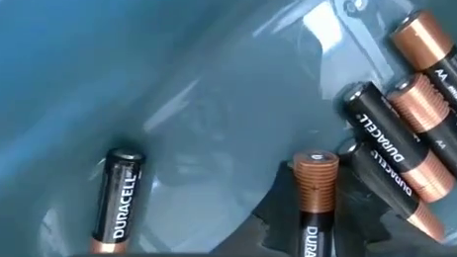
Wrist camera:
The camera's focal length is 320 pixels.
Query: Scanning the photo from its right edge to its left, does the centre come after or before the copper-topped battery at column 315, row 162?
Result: after
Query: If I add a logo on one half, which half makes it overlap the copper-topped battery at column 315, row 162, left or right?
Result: right
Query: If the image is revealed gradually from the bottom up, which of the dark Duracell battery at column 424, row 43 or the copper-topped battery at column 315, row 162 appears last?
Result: the dark Duracell battery
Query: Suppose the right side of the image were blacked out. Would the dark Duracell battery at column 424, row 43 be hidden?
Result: yes
